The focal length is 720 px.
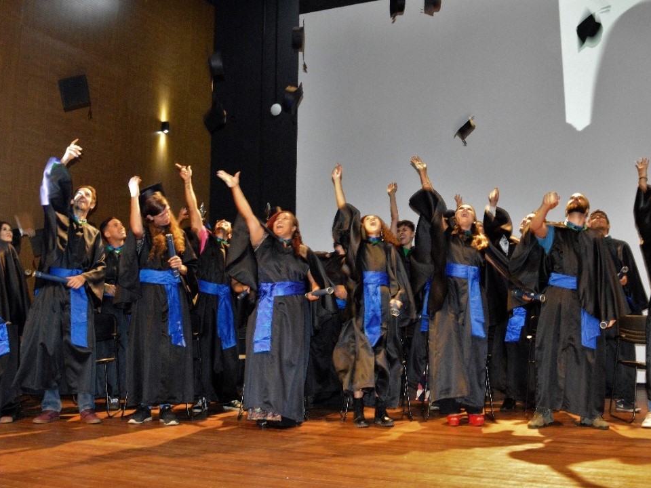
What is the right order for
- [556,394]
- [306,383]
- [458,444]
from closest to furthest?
[458,444] → [556,394] → [306,383]

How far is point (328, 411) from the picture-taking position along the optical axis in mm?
5816

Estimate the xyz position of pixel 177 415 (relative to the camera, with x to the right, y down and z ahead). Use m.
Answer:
(-1.11, 1.28, 5.41)

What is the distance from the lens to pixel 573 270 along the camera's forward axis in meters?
5.06

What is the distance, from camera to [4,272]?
203 inches

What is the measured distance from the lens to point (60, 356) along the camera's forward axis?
5.05m

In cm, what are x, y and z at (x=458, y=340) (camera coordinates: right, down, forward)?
(94, 69, 513)

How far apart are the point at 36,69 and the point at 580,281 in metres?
5.82

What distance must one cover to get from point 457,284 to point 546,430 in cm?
117

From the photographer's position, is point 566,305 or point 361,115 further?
point 361,115

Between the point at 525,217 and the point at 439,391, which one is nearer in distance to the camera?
the point at 439,391

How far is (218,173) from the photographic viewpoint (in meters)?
4.75

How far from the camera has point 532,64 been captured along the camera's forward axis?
307 inches

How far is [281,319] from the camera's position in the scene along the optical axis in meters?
4.79

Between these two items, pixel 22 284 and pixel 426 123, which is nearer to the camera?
pixel 22 284

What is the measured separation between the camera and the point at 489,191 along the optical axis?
784cm

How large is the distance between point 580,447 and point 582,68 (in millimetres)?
4794

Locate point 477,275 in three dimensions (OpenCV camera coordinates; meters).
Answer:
(1.13, 0.23, 5.33)

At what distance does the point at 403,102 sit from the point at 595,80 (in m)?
2.08

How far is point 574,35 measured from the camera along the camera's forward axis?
764 centimetres

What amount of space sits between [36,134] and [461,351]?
506 cm

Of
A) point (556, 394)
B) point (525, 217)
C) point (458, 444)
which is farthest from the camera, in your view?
point (525, 217)

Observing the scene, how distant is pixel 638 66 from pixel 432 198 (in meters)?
3.65
